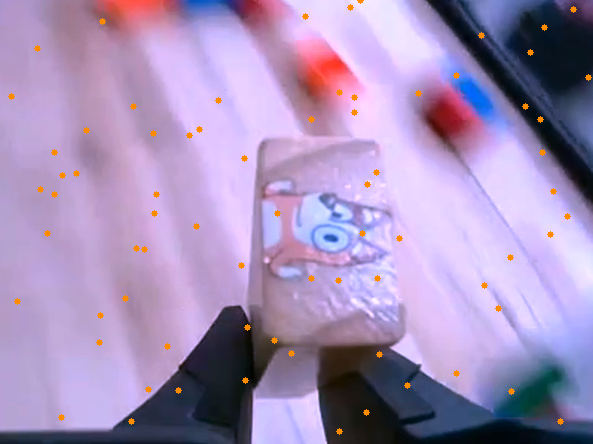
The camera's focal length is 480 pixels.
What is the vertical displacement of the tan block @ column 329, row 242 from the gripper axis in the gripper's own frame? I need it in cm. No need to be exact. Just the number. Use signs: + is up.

+3

